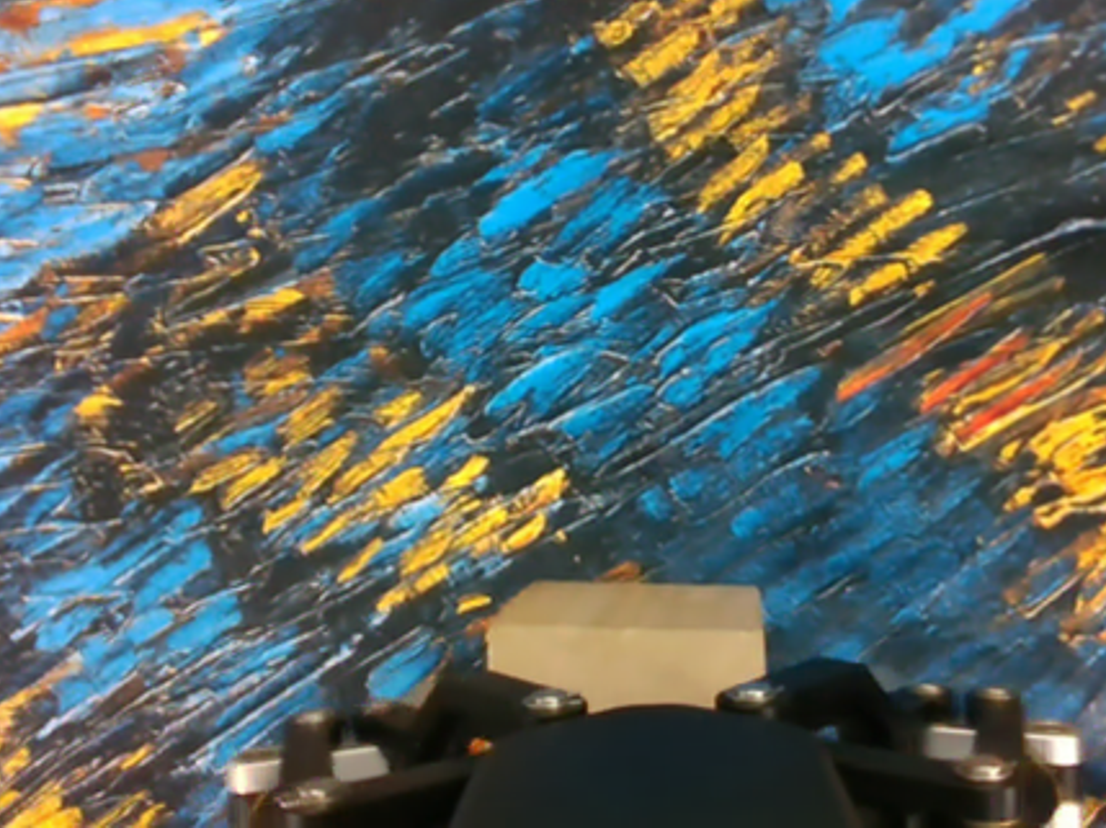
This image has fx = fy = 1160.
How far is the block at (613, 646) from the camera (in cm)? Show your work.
Real size ≈ 5.8 cm
Edges: (485, 646), (764, 646)
Size in pixels = 764 − 485 = 279 px
Depth = focal length × real size ÷ size in pixels = 1160 × 5.8 ÷ 279 = 24.1 cm
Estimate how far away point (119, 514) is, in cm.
30.7
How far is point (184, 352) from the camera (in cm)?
30.7
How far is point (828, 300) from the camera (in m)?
0.296
